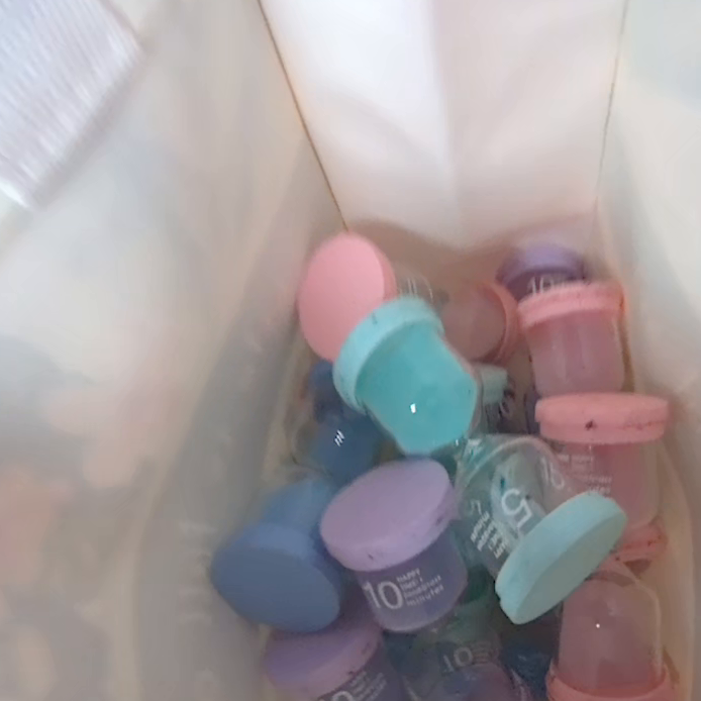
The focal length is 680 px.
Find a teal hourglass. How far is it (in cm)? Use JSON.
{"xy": [403, 380], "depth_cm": 22.1}
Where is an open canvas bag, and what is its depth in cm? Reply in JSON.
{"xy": [464, 70], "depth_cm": 20.0}
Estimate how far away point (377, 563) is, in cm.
20.4
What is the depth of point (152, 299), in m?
0.17
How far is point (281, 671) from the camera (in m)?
0.22
